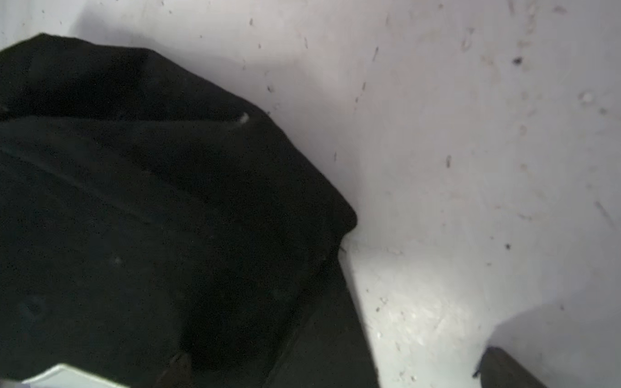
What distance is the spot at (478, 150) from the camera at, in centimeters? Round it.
I'd estimate 9 cm.

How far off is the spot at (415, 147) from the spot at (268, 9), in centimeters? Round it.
I'd say 7 cm.

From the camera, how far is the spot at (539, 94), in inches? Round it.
Roughly 3 in.

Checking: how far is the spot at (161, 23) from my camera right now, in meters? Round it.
Roughly 0.15 m.

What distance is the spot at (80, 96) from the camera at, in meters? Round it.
Around 0.14 m.

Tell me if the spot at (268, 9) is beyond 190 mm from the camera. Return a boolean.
False

